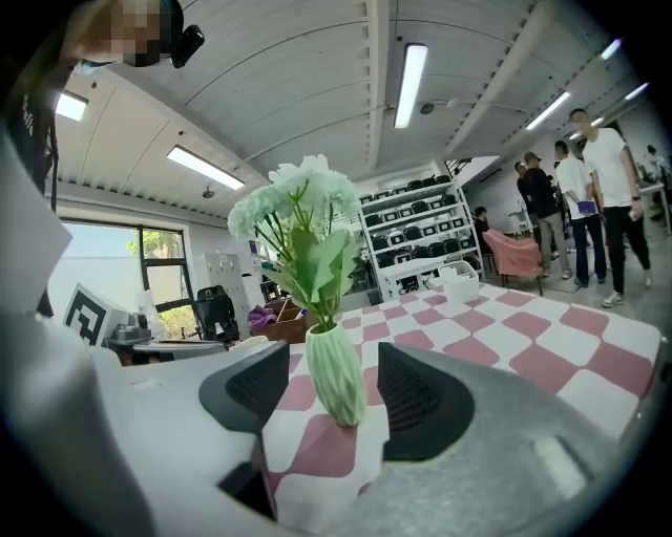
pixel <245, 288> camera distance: 3.3 m
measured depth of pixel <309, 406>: 0.2 m
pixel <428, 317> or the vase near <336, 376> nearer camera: the vase near <336, 376>
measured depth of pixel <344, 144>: 2.3 m
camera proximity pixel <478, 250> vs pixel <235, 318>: pixel <478, 250>
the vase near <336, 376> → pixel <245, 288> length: 3.8 m
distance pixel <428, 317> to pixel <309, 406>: 0.3 m
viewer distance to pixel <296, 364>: 0.3 m
